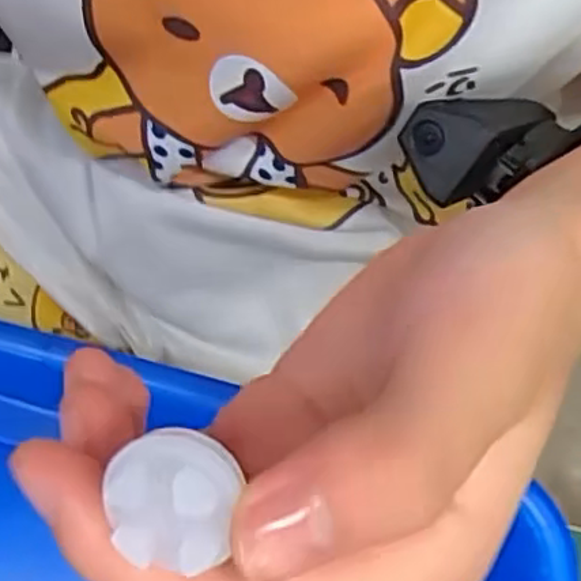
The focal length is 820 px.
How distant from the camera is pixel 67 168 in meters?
0.430

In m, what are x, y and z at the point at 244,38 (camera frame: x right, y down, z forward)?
(-0.017, -0.092, 0.297)

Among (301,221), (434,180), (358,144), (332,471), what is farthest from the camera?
(301,221)

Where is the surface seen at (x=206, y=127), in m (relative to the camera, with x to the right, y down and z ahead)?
(-0.034, -0.066, 0.332)

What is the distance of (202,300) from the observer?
440mm

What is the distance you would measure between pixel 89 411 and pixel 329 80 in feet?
0.636

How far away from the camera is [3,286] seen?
1.449 ft

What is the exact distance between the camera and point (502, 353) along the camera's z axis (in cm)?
13.6

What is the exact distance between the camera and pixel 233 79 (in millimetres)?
310

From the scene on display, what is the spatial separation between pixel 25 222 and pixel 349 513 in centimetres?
37.0

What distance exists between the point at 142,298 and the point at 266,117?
16.0 cm

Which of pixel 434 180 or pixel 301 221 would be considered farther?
pixel 301 221

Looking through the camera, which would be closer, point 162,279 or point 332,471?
point 332,471

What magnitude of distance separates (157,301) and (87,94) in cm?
13.4

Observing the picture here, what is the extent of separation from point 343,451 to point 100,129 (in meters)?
0.273

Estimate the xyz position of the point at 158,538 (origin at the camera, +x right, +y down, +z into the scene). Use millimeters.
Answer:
(-19, 35, 118)

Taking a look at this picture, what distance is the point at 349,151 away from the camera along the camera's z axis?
323mm

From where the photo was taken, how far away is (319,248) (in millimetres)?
421

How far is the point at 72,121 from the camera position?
1.178 feet

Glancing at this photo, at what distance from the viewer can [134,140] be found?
354mm

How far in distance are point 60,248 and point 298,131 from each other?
17.5cm

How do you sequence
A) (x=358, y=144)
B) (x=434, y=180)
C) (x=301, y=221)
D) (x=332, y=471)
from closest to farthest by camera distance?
(x=332, y=471)
(x=434, y=180)
(x=358, y=144)
(x=301, y=221)

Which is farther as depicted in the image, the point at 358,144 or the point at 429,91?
the point at 358,144
